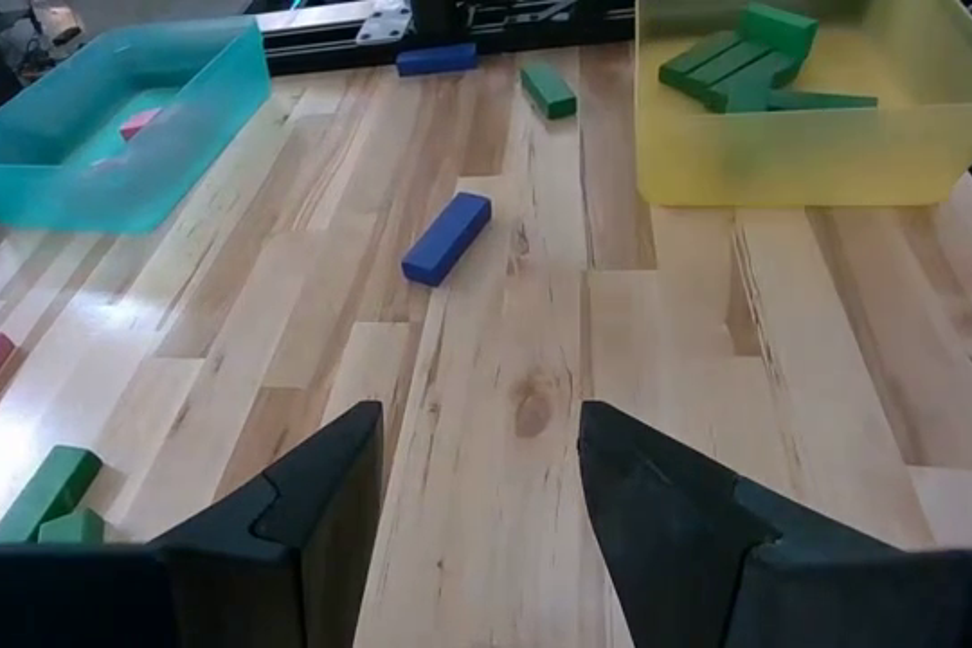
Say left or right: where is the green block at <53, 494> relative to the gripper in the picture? left
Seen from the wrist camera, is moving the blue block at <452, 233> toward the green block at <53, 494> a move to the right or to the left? left
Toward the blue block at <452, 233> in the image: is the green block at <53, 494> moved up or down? up
